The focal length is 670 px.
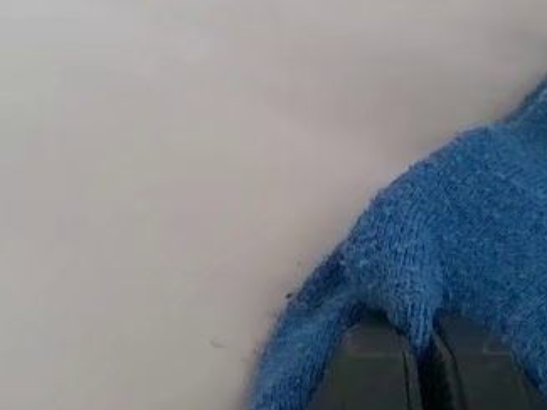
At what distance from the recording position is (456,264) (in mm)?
102

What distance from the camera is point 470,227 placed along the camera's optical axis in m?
0.107

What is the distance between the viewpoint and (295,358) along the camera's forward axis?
94 mm

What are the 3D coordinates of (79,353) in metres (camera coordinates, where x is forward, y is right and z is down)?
(0.110, -0.032, 0.025)

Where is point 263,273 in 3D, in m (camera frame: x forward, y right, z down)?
(0.121, -0.002, 0.013)

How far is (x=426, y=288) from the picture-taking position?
0.301 ft

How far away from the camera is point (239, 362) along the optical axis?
10.9cm

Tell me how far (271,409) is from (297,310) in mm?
24

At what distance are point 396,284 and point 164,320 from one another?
44 millimetres

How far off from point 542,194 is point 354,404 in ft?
0.213

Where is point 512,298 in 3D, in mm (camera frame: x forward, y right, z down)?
(96, 36, 14)

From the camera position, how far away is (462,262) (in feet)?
0.334

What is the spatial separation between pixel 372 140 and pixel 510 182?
4.0 centimetres

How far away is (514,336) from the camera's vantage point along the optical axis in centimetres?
9.2

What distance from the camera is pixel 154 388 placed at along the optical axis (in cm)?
10.5

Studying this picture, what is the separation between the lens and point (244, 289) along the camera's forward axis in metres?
0.119
